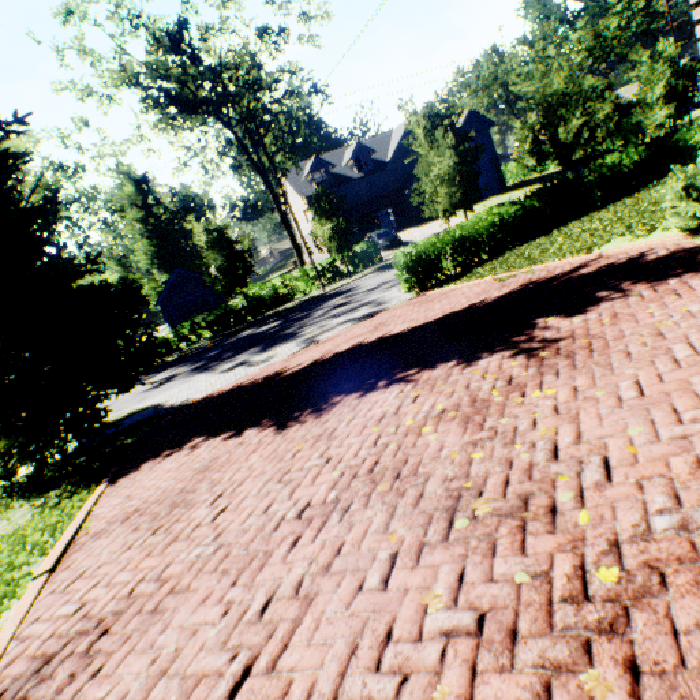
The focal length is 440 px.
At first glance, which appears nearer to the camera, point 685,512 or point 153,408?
point 685,512

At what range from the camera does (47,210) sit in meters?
11.3

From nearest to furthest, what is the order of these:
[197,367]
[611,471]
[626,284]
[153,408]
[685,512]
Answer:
[685,512]
[611,471]
[626,284]
[153,408]
[197,367]

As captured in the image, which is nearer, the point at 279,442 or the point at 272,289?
the point at 279,442

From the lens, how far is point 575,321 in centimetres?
553

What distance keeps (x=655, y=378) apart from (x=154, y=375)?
23789mm

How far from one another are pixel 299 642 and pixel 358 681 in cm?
52

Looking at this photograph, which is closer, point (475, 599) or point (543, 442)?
point (475, 599)

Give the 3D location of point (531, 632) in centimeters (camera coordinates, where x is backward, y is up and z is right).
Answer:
(-212, -132, 86)

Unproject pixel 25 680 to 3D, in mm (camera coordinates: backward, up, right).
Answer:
(-3483, -2409, -2379)

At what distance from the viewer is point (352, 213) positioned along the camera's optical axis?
4594 centimetres

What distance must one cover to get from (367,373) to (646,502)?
17.3 ft

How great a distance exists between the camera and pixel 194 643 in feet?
10.0

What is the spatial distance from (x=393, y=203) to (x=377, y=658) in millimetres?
49598

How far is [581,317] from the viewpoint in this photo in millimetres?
5564

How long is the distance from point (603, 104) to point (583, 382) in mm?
40642

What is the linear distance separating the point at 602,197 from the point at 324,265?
1861 cm

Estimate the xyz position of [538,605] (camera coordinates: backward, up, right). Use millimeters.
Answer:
(-2232, -1263, 944)

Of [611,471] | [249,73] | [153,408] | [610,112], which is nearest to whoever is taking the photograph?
[611,471]

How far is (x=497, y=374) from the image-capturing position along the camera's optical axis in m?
5.01

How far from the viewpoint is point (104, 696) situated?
2.97 metres

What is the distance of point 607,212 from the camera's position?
14557 millimetres

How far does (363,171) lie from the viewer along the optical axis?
154 ft
